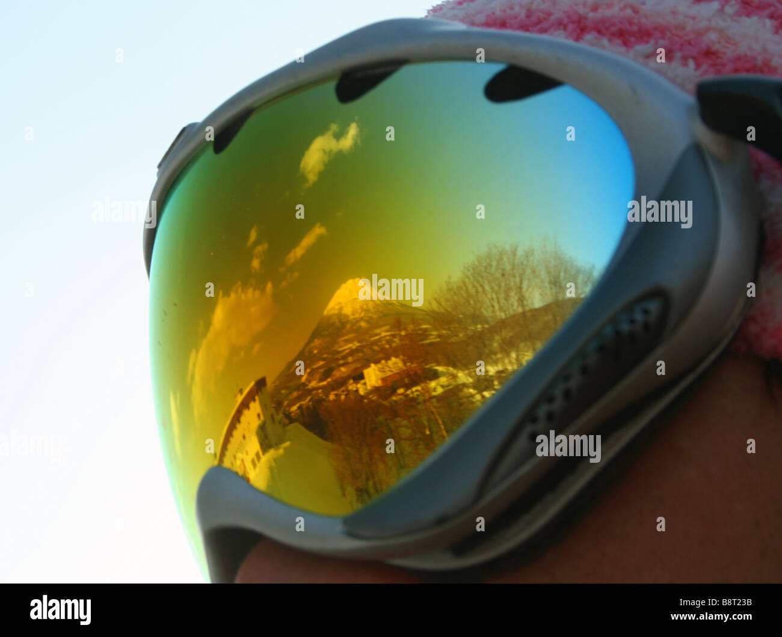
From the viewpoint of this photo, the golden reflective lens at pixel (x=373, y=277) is 12 in away.
